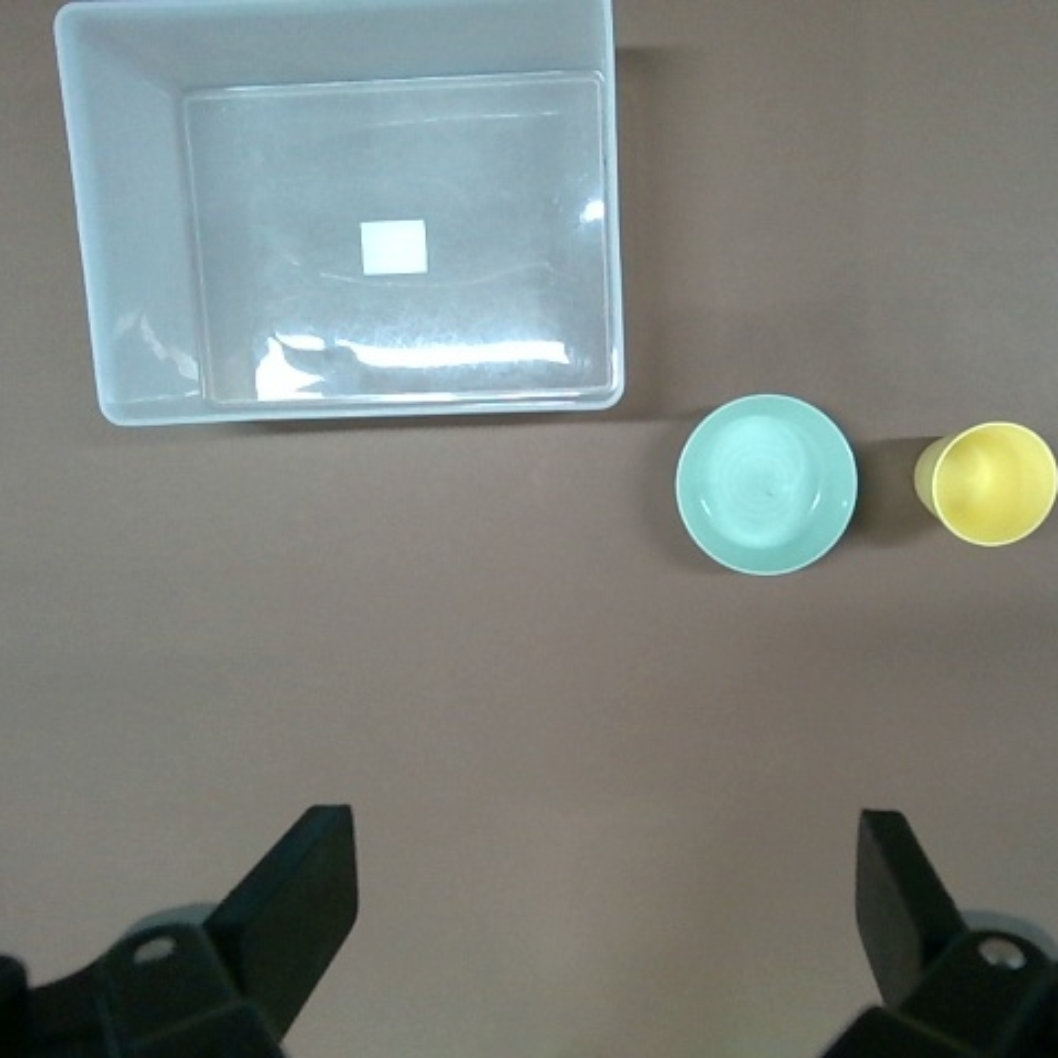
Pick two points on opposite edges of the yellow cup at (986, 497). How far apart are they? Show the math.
Physical size ~ 7.7 cm
Edges: (986, 424), (986, 545)
Apparent size = 545 - 424 = 121 px
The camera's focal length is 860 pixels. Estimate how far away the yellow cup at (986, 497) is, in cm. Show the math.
Depth = focal length * physical size / apparent size = 860 * 7.7 / 121 = 54.7 cm
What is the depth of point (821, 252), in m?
0.586
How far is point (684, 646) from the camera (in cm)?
62.5
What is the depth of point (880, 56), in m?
0.567
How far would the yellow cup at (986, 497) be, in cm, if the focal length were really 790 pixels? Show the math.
Depth = focal length * physical size / apparent size = 790 * 7.7 / 121 = 50.3 cm
